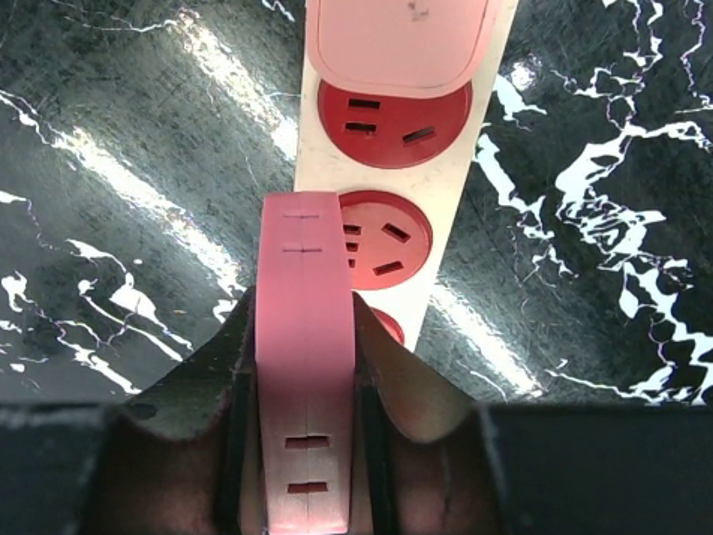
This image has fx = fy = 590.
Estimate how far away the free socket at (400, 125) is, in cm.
14.2
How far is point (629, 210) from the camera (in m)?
0.19
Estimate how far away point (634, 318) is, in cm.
22.7
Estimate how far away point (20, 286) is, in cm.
23.4
